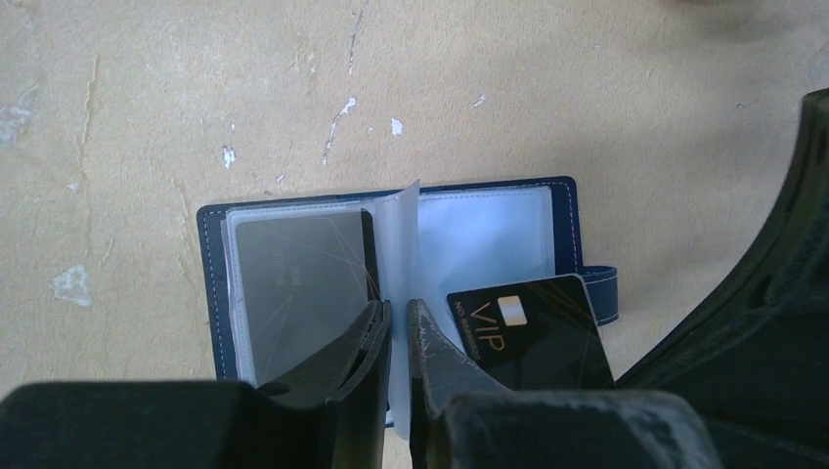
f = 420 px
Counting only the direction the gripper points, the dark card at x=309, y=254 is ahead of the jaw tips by 2.7 centimetres.
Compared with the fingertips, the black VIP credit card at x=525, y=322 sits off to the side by 4.4 centimetres right.
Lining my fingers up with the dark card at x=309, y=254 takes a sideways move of 3.7 centimetres left.
